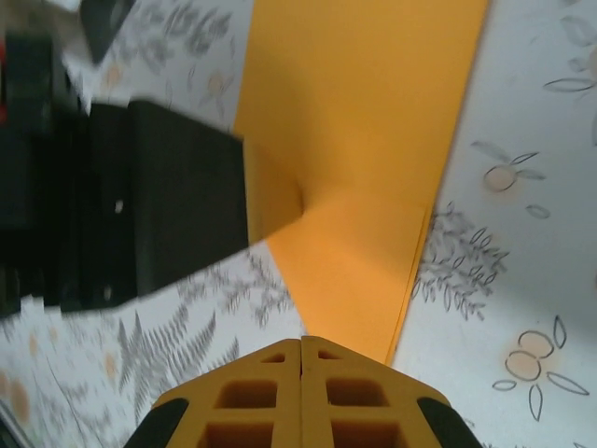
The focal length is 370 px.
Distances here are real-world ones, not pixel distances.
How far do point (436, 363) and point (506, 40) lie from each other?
0.107 meters

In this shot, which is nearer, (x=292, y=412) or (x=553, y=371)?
(x=292, y=412)

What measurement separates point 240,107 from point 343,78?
5.3 cm

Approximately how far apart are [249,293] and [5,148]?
11.5 centimetres

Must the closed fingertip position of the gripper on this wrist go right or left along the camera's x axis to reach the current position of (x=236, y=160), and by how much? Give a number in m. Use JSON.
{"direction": "left", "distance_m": 0.021}

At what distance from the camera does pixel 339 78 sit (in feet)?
0.468

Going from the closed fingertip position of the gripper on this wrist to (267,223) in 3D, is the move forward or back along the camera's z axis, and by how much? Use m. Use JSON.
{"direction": "forward", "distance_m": 0.031}

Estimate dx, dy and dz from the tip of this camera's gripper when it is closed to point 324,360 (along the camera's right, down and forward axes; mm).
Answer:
(5, -5, -15)

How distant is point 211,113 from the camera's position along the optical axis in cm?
18.0

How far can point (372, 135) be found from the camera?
5.37 inches

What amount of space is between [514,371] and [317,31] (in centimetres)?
14.1

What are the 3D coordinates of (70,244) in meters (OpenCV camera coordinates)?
(-0.065, 0.006, 0.103)

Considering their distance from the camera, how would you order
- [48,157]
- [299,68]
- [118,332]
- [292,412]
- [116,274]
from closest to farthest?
[292,412], [48,157], [116,274], [299,68], [118,332]

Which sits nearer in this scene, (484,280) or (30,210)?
(30,210)

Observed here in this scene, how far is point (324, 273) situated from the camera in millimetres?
150

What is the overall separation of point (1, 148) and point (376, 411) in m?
0.089

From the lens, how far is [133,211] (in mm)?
108

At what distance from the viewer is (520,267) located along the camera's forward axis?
0.370 feet

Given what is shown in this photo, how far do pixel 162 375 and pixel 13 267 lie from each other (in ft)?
0.479

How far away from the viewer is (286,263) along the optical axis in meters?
0.160

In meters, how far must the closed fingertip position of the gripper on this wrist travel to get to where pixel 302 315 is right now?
0.064

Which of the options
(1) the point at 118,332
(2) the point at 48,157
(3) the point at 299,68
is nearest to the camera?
(2) the point at 48,157

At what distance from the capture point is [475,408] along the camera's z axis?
4.79 inches

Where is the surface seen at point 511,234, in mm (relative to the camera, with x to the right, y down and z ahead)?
(66, 4, 114)

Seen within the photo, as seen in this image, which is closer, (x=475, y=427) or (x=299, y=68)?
(x=475, y=427)

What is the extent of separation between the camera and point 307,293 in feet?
0.509

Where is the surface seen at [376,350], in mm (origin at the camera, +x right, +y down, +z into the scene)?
(29, 48, 140)
